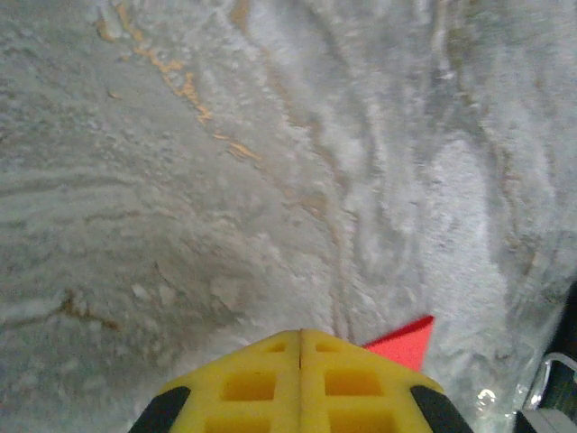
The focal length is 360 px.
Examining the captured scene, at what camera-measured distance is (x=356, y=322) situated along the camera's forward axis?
132 mm

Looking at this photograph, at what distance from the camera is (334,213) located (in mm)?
107

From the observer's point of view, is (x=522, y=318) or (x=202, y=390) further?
(x=522, y=318)

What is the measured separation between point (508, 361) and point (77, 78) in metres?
0.334

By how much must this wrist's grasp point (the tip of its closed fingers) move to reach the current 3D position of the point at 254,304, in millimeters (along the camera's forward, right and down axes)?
(6, -12, -11)

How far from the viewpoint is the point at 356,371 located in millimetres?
71

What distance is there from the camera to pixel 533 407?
0.359 meters

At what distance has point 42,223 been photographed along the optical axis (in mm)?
62

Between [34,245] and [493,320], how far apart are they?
249 mm

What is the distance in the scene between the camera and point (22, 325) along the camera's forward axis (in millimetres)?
65

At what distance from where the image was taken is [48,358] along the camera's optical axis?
7.0 cm

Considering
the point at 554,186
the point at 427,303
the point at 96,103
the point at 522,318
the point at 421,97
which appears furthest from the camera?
the point at 522,318

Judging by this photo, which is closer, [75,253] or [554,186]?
[75,253]

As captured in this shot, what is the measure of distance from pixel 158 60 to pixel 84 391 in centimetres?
7.1

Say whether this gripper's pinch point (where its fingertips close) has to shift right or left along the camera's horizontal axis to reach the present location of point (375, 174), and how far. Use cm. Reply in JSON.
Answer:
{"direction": "right", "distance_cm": 2.5}

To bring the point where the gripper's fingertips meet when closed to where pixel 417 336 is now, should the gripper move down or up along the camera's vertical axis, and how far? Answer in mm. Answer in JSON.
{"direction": "down", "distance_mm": 20}

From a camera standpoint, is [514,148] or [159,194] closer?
[159,194]

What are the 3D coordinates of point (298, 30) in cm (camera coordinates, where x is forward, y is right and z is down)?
(8.2, 0.1, -4.3)

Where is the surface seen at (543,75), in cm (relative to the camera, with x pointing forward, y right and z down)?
(16.5, 11.8, -6.7)

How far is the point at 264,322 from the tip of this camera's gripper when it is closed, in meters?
0.015

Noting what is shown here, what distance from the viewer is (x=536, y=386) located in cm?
35.5

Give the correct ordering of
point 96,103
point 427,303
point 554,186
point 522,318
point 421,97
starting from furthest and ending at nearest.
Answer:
point 522,318, point 554,186, point 427,303, point 421,97, point 96,103

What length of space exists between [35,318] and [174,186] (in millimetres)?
36

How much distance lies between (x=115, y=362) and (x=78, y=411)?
0.013 metres

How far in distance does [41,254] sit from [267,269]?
0.052 metres

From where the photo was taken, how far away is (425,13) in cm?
10.5

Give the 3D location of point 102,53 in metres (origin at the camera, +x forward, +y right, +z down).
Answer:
(0.060, -0.033, -0.028)
